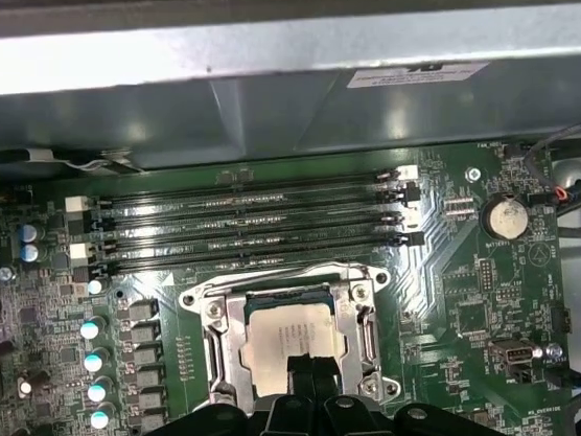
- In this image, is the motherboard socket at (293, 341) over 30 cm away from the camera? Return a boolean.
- False
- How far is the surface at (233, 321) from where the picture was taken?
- 19.5 cm.
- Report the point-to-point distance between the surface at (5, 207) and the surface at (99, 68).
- 18.2 cm.
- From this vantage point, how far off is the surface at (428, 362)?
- 21.0 cm.
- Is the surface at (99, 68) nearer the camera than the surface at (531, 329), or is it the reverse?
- The surface at (99, 68).
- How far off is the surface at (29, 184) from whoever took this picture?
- 19.3 cm.
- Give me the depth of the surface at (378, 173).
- 20.3 cm.
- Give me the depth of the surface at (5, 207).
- 19.3 cm.
